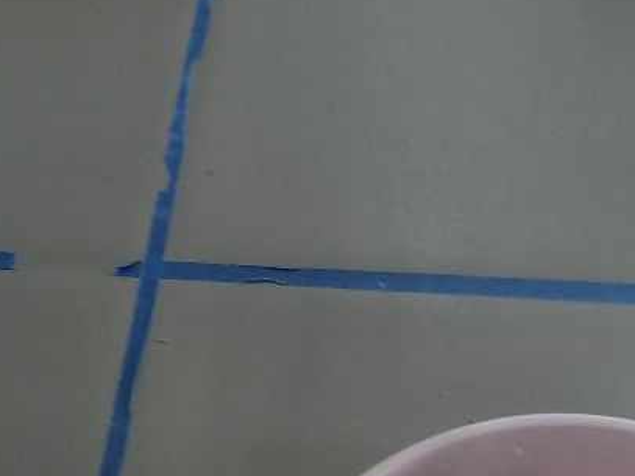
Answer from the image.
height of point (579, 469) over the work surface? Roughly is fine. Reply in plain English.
Point (579, 469) is 3in above the work surface.
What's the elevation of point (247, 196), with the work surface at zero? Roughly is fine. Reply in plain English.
Measured up from the work surface, point (247, 196) is at 0in.
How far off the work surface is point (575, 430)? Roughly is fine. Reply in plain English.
Measured up from the work surface, point (575, 430) is at 4in.
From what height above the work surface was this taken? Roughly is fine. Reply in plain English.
The camera is 12in above the work surface.
